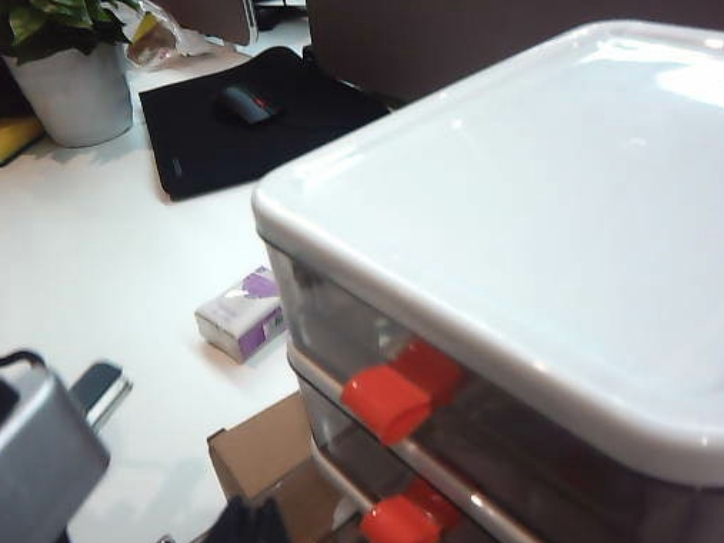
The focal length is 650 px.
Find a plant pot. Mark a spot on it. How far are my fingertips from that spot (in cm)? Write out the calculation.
Where the fingertips would meet: at (254, 525), depth ≈ 9.6 cm
Plant pot: at (76, 92), depth ≈ 86.8 cm
Ahead = object depth - fingertip depth = 86.8 - 9.6 = 77.2 cm
Right of the fingertips ≈ -30.9 cm
Down from the fingertips ≈ -27.7 cm
Straight-line distance = sqrt(ahead^2 + right^2 + down^2) = sqrt(77.2^2 + (-30.9)^2 + (-27.7)^2) = 87.6 cm
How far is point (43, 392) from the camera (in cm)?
13.0
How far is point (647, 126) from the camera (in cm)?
17.3
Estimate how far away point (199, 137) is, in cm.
83.1
